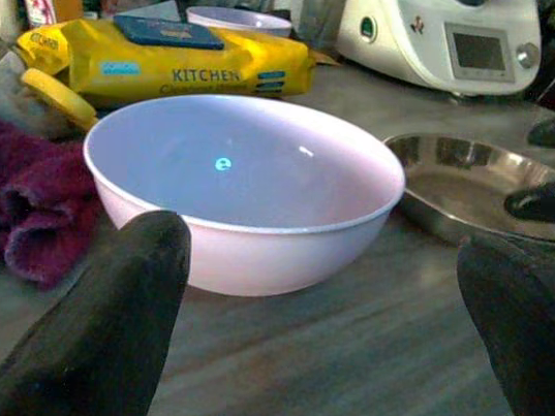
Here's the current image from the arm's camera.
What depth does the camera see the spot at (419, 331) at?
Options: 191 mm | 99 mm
191 mm

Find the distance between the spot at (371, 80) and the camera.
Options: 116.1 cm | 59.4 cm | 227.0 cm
59.4 cm

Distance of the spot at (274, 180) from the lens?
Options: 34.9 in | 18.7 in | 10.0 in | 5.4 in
10.0 in

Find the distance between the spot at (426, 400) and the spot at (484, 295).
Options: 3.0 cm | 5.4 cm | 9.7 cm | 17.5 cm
9.7 cm

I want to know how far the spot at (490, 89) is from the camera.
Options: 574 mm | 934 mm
574 mm

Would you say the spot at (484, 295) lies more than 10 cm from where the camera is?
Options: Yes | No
No

